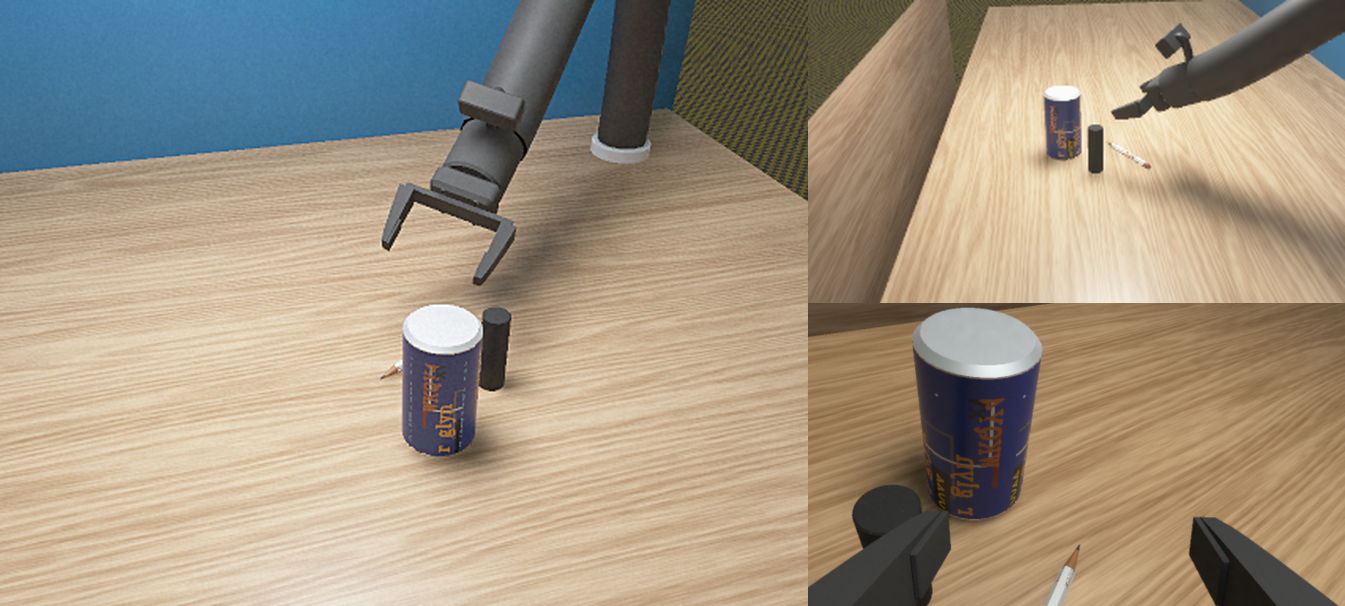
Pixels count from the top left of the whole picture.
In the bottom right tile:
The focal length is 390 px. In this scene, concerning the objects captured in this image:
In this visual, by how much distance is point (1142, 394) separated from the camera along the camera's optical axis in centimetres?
41.1

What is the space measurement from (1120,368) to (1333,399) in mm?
277

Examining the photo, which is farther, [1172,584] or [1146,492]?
[1146,492]

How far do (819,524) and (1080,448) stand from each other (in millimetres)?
195

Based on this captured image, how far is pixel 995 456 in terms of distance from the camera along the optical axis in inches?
8.69

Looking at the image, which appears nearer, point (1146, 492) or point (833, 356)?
point (1146, 492)

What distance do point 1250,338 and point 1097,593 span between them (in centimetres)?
48.5

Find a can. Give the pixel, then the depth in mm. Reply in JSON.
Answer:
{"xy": [976, 407], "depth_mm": 192}

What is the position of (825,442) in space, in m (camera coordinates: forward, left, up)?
(0.284, 0.185, 0.009)

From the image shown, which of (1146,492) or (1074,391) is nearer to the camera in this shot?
(1146,492)

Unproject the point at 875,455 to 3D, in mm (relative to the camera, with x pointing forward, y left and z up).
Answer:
(285, 150, -1)

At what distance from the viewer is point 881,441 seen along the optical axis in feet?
0.97

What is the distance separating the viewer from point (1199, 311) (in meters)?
0.61

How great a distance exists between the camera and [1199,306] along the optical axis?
62.7cm

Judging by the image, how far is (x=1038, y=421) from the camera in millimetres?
348

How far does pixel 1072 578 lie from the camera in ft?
0.79

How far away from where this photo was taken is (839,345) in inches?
14.57

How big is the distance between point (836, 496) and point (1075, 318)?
366 mm
